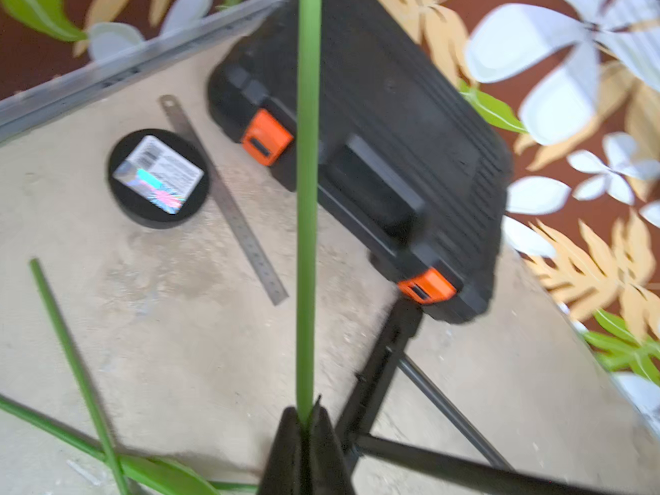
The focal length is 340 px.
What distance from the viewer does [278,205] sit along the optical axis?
0.355 meters

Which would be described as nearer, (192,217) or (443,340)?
(192,217)

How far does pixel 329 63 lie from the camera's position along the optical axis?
1.130 feet

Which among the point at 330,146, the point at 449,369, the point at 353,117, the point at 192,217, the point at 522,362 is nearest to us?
the point at 192,217

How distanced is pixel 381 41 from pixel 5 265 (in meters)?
0.422

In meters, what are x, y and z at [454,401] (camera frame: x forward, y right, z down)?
(0.419, 0.146, 0.170)

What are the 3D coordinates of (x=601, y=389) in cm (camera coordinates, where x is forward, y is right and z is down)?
(61.4, 45.7, 22.3)

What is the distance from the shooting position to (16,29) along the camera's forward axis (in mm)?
233

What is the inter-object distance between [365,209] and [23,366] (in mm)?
300

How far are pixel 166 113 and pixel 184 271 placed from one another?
14.7cm

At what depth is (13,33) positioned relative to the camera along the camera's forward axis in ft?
0.768

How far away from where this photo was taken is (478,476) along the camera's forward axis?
0.211 m

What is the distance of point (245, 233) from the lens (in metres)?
0.325

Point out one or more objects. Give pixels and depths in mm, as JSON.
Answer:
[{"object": "green tulip stem", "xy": [307, 174], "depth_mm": 75}]

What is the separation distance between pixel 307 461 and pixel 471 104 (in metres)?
0.544

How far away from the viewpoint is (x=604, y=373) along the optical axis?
634 mm

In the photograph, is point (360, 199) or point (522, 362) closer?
point (360, 199)

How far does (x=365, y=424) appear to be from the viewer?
31.6 centimetres
